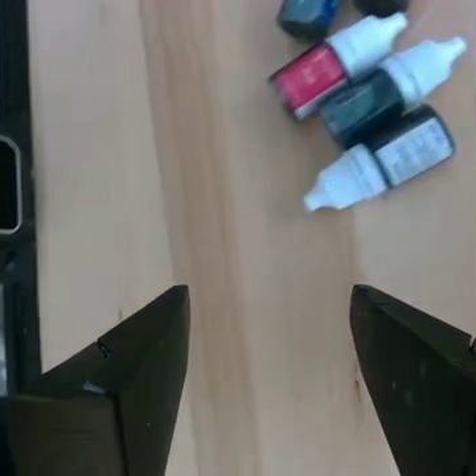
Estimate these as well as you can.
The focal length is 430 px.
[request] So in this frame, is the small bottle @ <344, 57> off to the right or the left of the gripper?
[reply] right
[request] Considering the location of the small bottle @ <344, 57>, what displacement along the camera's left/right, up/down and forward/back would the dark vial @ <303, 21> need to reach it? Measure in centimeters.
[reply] 1.2 centimetres right, 1.5 centimetres down and 0.7 centimetres back
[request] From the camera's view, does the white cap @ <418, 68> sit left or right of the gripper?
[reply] right
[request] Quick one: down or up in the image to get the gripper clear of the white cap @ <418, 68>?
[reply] down
